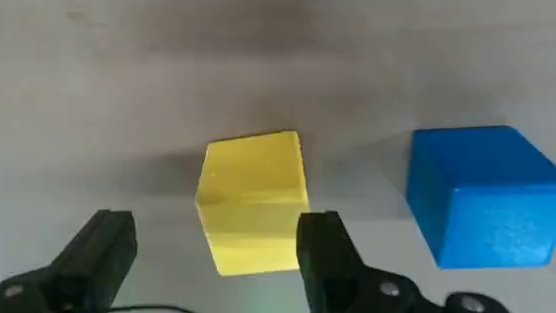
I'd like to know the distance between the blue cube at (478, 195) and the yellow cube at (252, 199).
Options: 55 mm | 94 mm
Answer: 94 mm
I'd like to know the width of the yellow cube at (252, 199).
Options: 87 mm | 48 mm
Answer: 48 mm
